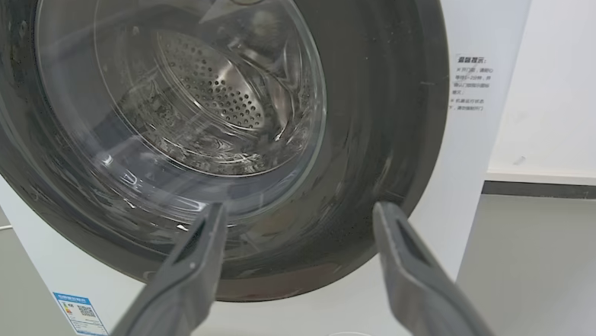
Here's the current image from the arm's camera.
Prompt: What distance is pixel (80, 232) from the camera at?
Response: 466 mm, roughly.

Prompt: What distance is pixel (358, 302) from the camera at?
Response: 490 mm, roughly.

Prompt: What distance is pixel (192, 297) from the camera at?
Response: 85 mm, roughly.

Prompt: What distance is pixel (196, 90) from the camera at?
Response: 424 mm, roughly.

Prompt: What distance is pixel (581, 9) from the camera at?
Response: 775 mm, roughly.

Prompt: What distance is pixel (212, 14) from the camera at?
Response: 367 mm, roughly.

